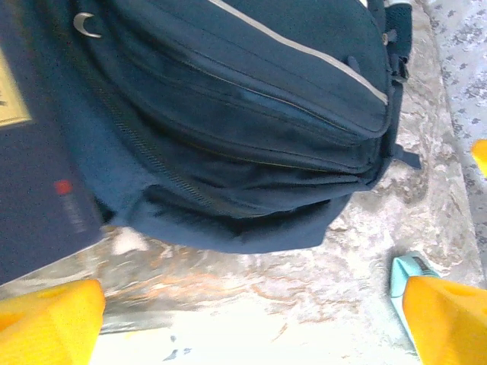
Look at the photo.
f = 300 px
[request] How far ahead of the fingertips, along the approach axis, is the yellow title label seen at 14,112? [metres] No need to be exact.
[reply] 0.09 m
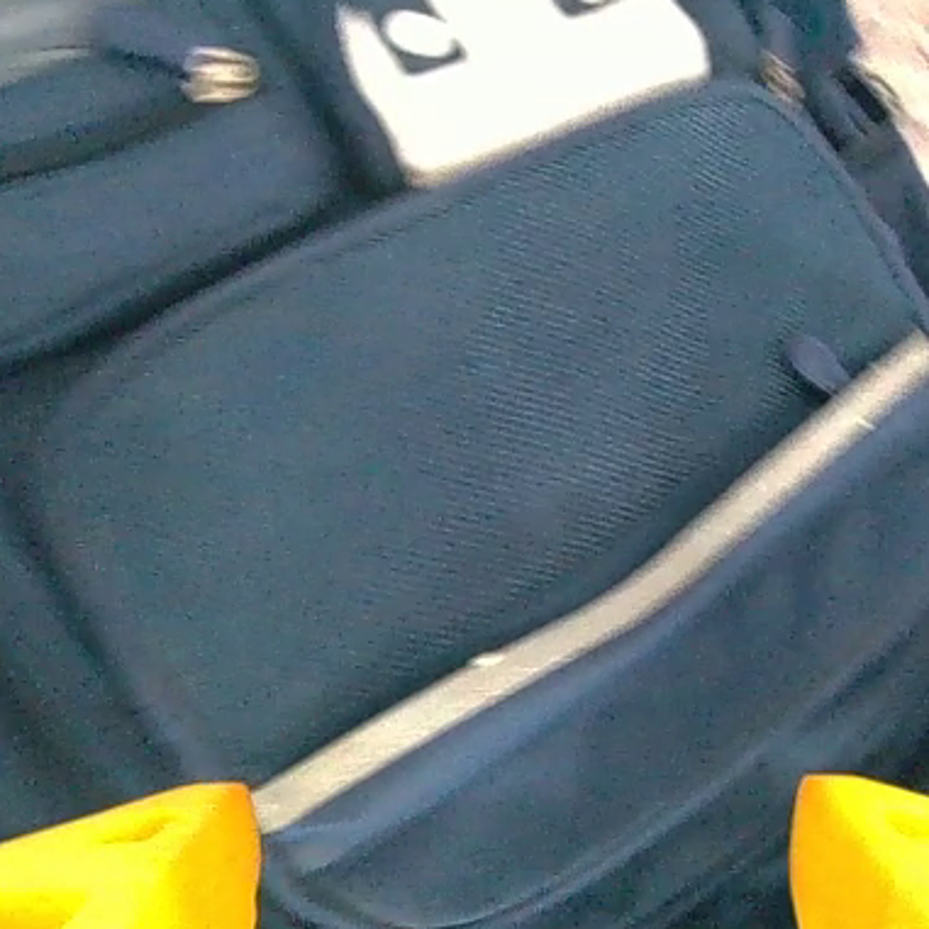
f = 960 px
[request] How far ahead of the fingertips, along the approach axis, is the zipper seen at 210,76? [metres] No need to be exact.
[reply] 0.20 m
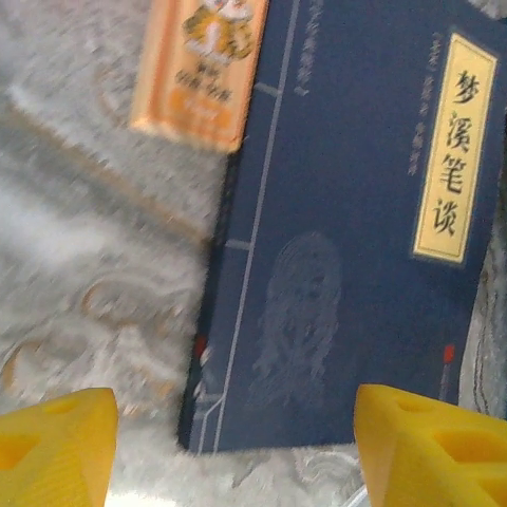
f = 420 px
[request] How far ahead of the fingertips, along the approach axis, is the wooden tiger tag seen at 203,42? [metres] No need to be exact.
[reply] 0.05 m
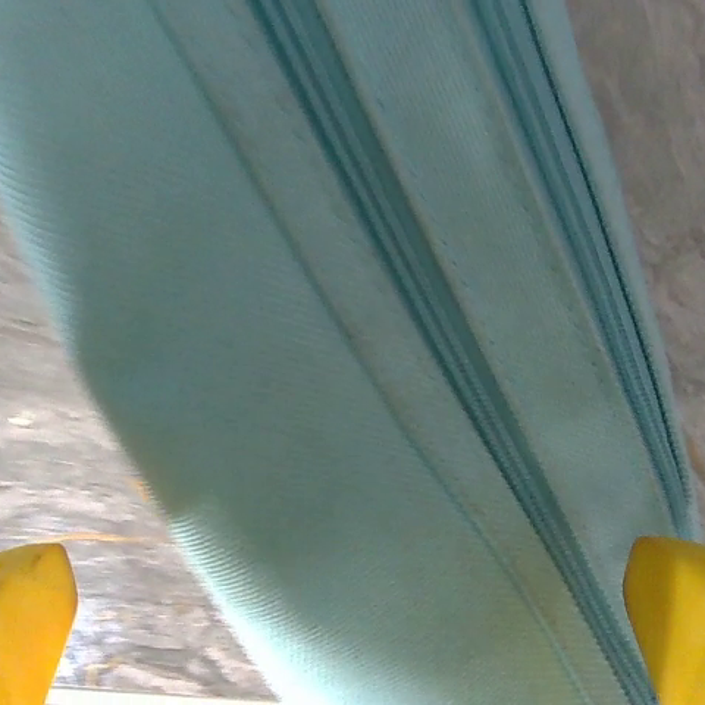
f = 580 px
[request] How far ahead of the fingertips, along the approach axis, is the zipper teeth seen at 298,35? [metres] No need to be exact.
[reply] 0.05 m
